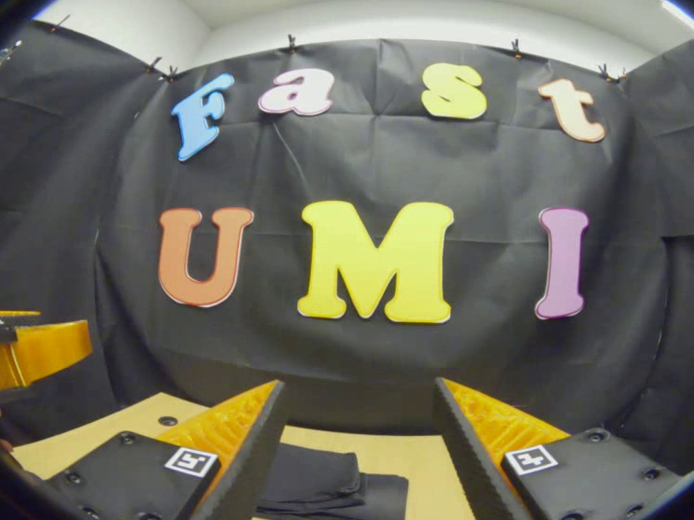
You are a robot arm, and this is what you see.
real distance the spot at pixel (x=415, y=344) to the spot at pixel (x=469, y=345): 12.6 centimeters
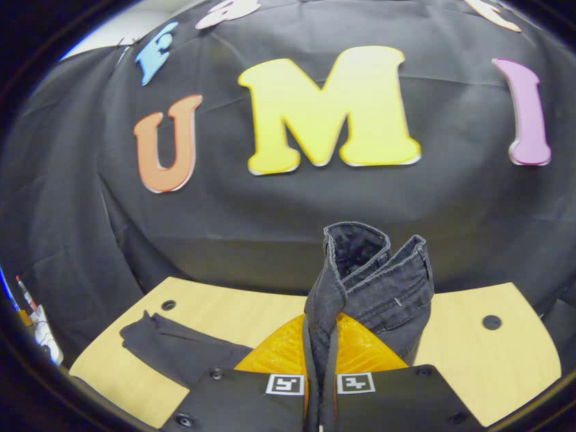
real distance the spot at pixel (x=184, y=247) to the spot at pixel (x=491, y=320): 83.6 centimeters
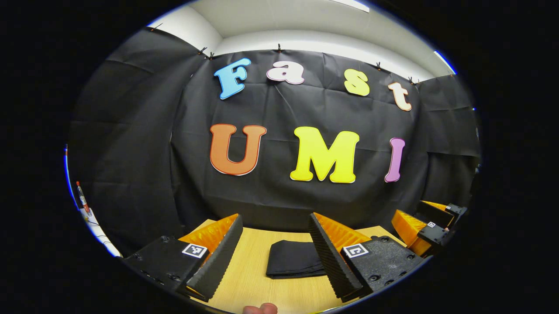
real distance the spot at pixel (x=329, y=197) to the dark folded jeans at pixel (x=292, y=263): 39.3 centimeters
